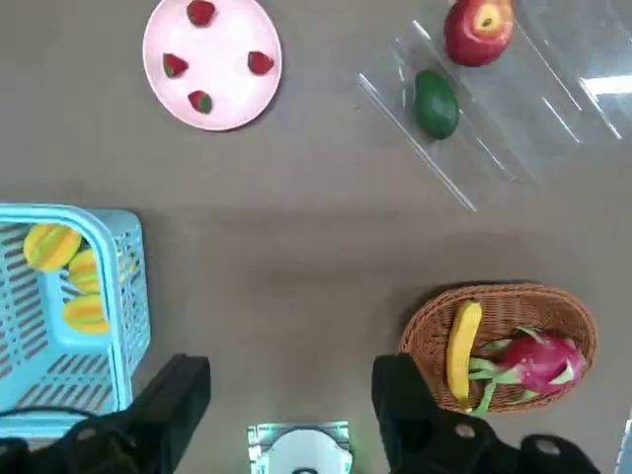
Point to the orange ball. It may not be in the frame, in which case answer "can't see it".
can't see it
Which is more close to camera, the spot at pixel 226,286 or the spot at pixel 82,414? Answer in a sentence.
Between the spot at pixel 226,286 and the spot at pixel 82,414, the lens is nearest to the spot at pixel 82,414.
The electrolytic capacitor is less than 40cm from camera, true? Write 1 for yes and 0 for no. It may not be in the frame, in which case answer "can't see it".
can't see it
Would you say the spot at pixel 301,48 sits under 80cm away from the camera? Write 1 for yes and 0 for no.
1
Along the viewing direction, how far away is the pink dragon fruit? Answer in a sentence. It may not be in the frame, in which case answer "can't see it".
The pink dragon fruit sits 62.0cm from the camera.
